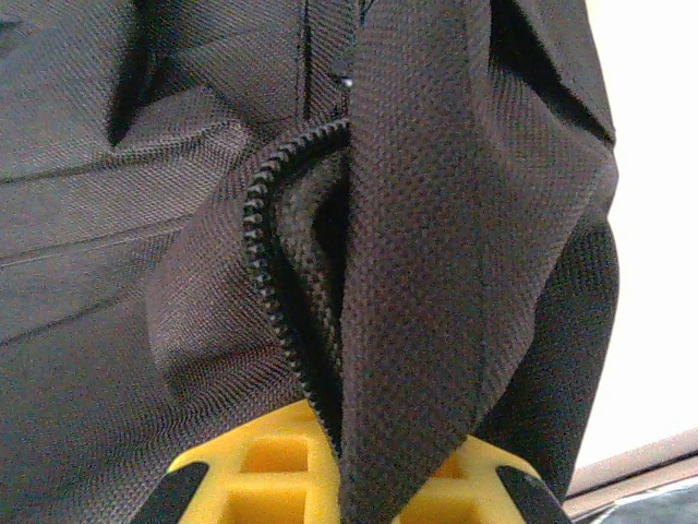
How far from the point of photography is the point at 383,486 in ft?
0.181

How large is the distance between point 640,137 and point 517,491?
0.551 ft

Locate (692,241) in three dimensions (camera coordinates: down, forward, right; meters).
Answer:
(-0.007, 0.164, 0.135)

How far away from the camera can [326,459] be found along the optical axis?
2.57 inches

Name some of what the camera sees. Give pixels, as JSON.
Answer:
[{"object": "zip", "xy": [267, 273]}]

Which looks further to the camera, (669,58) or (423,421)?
(669,58)

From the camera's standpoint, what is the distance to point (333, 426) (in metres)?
0.069

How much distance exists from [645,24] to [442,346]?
17.8cm

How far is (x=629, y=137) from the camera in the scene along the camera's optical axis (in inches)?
6.75

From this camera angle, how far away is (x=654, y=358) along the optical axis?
0.578 feet

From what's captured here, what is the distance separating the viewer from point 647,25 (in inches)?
6.44

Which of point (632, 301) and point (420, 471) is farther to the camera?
point (632, 301)

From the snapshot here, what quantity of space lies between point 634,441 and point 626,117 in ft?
0.454

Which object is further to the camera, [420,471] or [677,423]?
[677,423]

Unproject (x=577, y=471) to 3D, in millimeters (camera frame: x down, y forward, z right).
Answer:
(100, 200, 110)

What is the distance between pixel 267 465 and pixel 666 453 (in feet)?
0.619

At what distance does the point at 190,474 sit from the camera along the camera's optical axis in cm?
6.1

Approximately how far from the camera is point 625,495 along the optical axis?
0.616 feet
